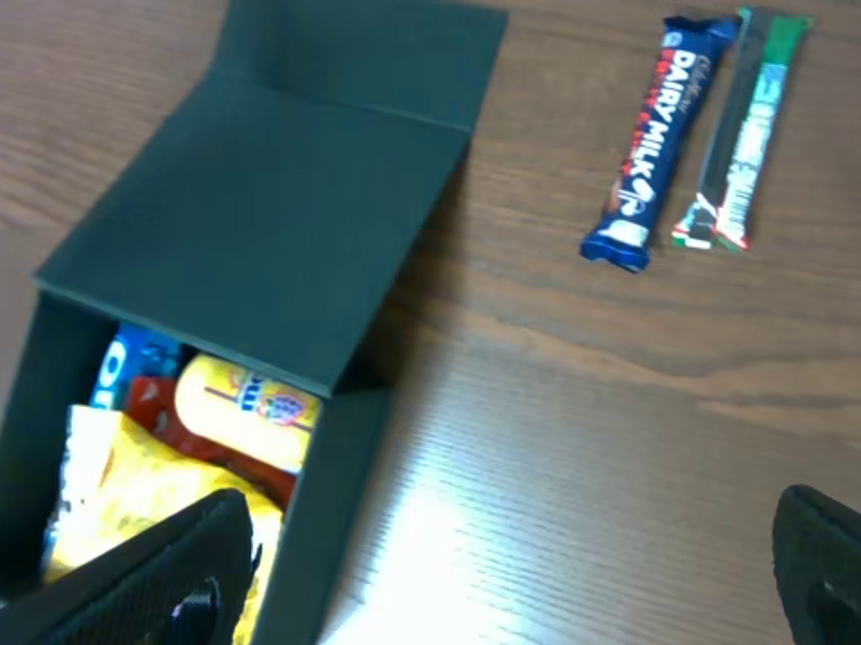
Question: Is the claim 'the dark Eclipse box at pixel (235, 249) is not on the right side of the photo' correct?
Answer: yes

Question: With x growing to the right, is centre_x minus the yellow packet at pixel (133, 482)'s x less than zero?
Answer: no

